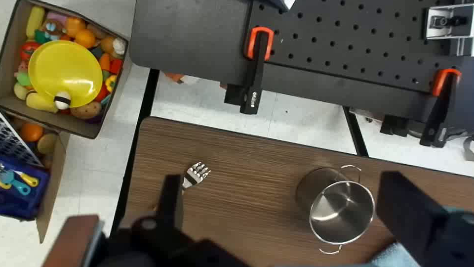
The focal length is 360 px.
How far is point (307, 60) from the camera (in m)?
0.49
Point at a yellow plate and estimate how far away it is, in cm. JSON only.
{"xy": [64, 67], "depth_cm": 104.4}
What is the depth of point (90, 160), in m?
1.34
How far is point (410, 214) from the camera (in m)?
0.14
